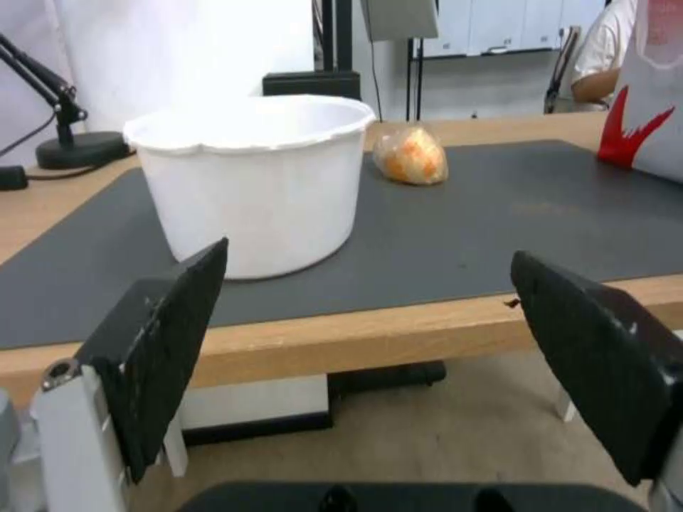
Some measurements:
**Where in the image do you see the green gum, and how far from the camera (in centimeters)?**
I'd need a view that shows the green gum, and this one doesn't.

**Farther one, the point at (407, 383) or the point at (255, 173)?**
the point at (407, 383)

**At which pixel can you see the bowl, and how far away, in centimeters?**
(256, 178), 26.8 cm

